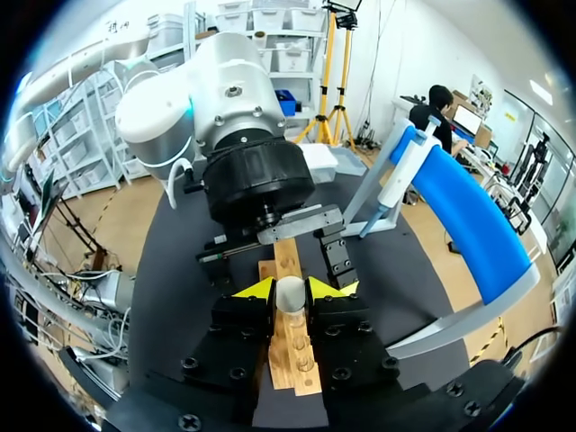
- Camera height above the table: 33.9 cm
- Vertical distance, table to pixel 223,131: 27.6 cm
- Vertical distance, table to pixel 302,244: 0.0 cm
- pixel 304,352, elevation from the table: 8.6 cm
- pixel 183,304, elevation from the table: 0.0 cm
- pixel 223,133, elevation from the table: 27.4 cm
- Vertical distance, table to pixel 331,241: 19.8 cm
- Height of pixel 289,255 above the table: 8.4 cm
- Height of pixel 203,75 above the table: 32.8 cm
